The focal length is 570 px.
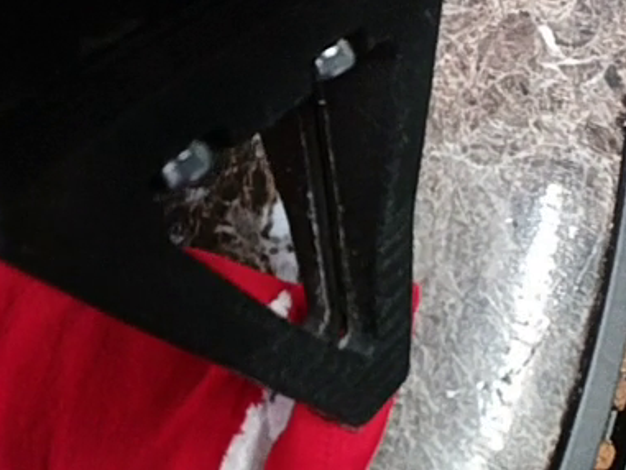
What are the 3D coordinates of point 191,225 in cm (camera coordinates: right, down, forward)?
(-2.8, -0.2, 13.1)

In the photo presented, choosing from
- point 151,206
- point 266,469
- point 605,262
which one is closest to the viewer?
point 151,206

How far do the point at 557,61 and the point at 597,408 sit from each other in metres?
0.091

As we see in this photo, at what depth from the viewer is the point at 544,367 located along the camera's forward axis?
0.118 meters

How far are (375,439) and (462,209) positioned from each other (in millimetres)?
57

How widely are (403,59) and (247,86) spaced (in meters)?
0.023

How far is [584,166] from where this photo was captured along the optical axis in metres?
0.132

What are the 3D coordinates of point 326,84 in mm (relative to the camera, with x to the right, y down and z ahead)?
(2, -18, 67)

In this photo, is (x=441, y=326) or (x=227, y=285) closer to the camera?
(x=227, y=285)

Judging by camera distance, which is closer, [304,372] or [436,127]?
[304,372]

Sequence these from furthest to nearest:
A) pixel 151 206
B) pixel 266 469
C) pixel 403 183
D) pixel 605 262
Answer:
pixel 605 262 > pixel 266 469 > pixel 403 183 > pixel 151 206

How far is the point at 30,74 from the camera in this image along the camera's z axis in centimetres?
3.8

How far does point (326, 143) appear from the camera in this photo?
0.238 ft

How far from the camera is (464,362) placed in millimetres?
119

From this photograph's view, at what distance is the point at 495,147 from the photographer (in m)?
0.134

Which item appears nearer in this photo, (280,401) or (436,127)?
(280,401)

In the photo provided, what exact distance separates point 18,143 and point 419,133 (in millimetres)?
51

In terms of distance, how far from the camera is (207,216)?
131 millimetres

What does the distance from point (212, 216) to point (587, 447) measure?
0.336 ft

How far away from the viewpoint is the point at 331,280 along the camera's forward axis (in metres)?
0.087

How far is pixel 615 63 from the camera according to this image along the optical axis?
14.1 cm

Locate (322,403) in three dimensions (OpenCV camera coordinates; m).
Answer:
(0.002, 0.027, 0.087)

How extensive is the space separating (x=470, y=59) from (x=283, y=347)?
0.102 meters
